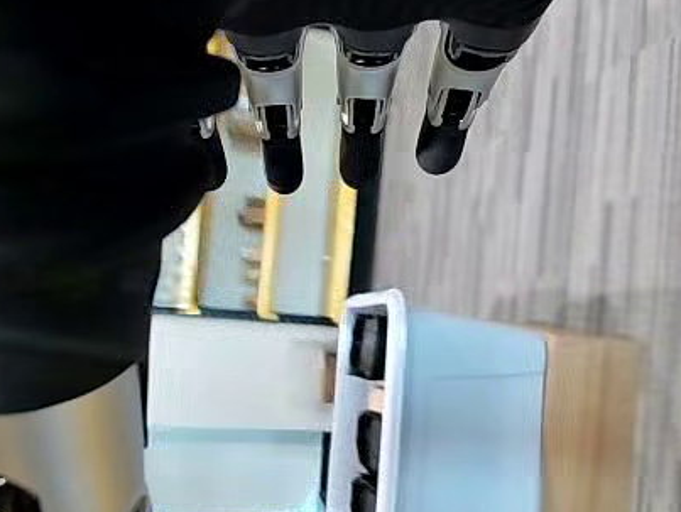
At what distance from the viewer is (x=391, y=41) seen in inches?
5.26

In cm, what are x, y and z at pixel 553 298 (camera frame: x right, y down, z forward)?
(41.0, 8.2, 103.8)

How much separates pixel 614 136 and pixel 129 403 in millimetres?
977

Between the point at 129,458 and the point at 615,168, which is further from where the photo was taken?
the point at 615,168

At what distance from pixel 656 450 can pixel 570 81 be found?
0.657 m

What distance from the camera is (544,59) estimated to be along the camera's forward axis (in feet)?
3.636

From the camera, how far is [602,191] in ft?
3.013

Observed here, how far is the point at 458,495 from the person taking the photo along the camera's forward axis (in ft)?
2.385

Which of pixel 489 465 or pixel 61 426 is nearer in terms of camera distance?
pixel 61 426

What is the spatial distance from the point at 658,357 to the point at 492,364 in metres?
0.246

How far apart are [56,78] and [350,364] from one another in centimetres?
103.5

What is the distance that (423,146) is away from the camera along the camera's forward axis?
7.03 inches

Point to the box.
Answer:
(460, 470)

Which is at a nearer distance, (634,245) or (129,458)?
(129,458)

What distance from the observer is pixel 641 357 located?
813mm

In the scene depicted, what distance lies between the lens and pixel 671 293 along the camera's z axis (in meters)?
0.768

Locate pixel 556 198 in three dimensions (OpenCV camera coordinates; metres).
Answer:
(0.418, -0.111, 1.042)

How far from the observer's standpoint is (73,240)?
0.199 ft
